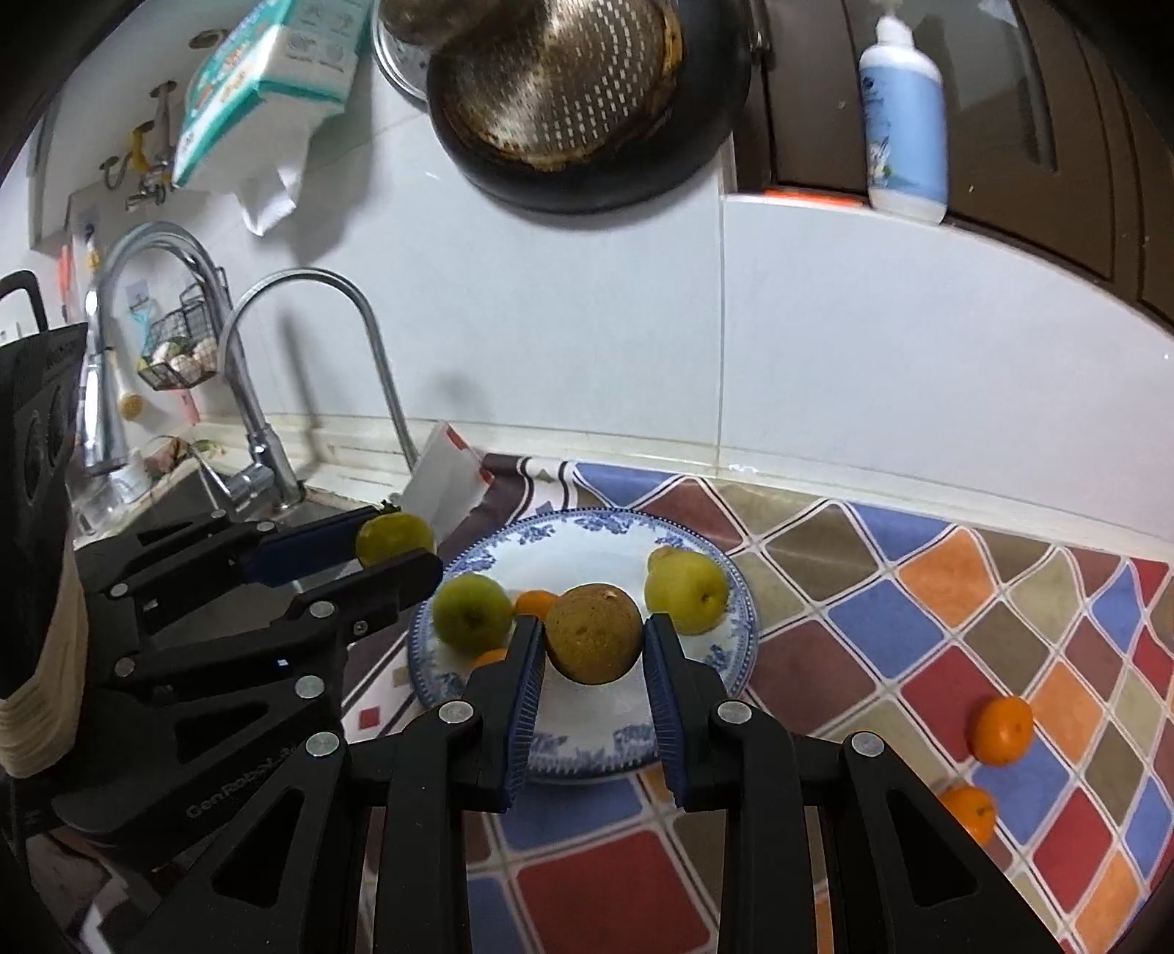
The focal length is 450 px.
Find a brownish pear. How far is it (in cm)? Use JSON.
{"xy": [594, 630], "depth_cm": 11.0}
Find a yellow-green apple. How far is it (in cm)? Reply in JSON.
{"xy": [686, 591], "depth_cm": 24.8}
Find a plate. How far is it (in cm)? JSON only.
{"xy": [587, 531], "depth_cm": 35.1}
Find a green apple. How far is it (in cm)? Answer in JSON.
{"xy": [471, 610], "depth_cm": 25.0}
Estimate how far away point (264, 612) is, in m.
0.343
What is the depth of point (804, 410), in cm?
29.5
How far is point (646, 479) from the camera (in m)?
0.345
